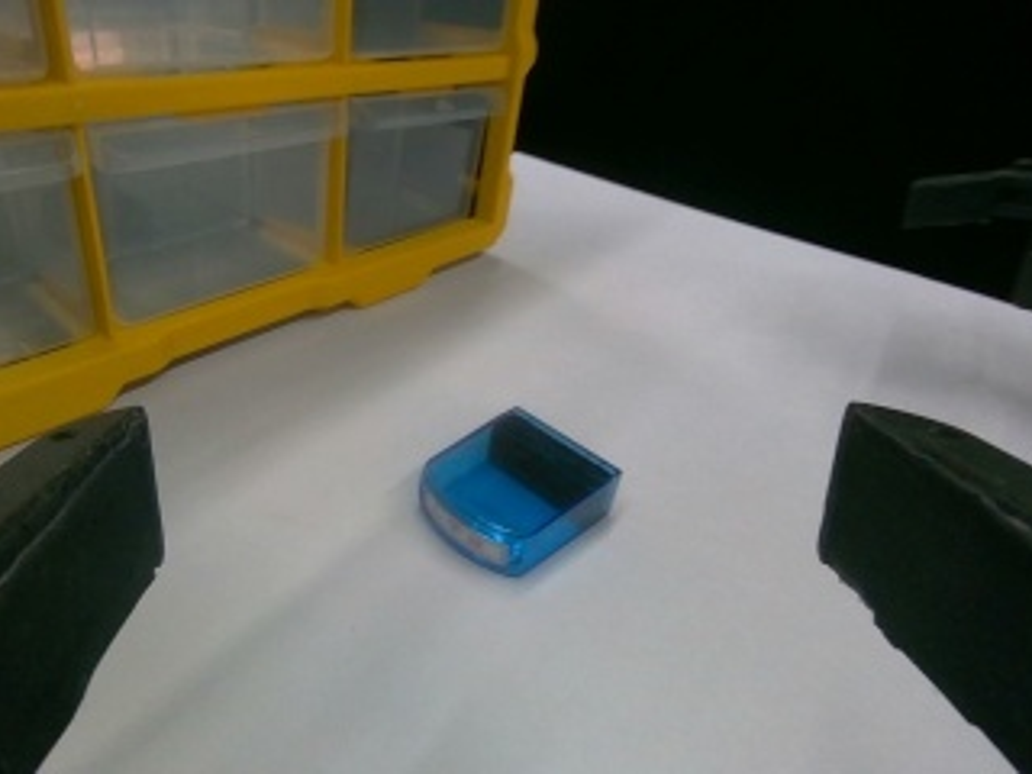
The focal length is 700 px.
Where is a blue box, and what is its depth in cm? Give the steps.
Position in the image: (517, 485)
Edges: (475, 429), (560, 546)
Apparent size = √((560 - 475)² + (546 - 429)²) = 145 px
True size ≈ 5.3 cm
Depth = focal length · true size / apparent size = 700 · 5.3 / 145 = 25.6 cm
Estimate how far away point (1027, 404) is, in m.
0.367
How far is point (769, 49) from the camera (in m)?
0.644
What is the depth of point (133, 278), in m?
0.280
